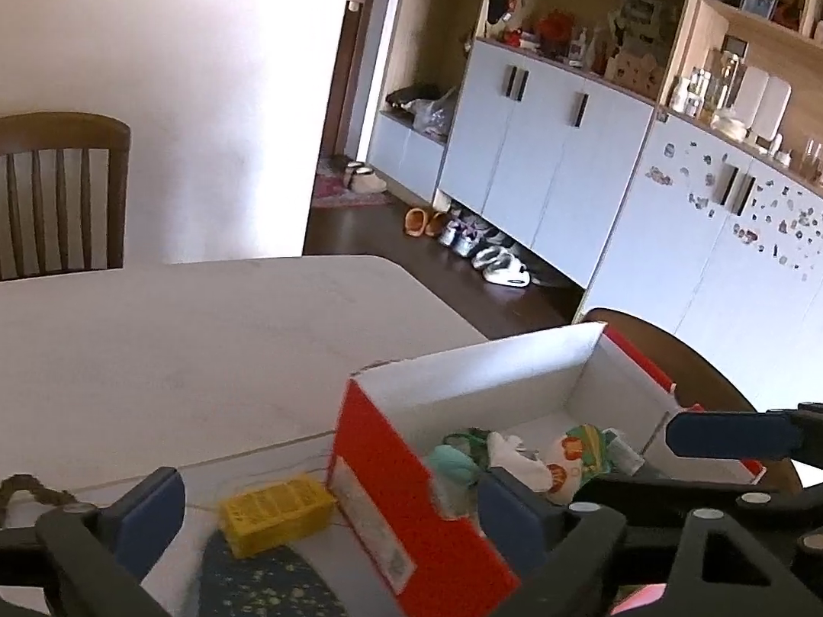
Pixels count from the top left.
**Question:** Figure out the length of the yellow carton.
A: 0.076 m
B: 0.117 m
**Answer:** A

